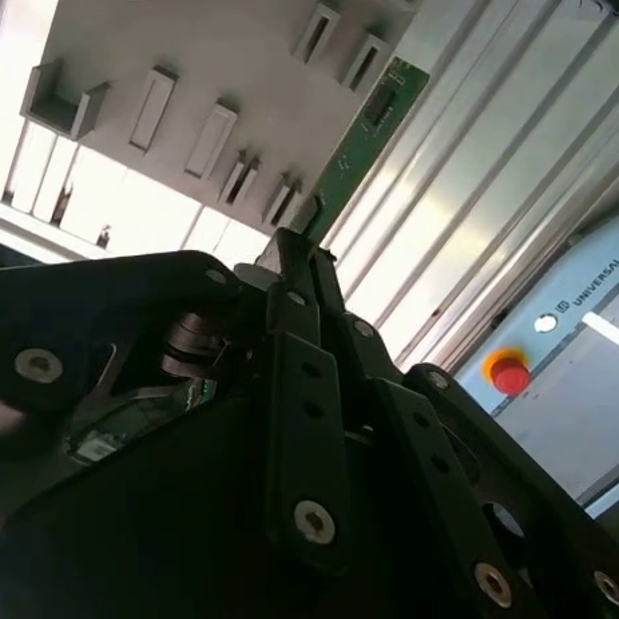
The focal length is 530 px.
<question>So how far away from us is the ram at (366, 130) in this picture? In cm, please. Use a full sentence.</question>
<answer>Along the camera's viewing axis, the ram at (366, 130) is 16.7 centimeters out.</answer>
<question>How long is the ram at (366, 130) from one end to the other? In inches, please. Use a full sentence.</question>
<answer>Based on the photo, the length of the ram at (366, 130) is estimated at 2.4 inches.</answer>
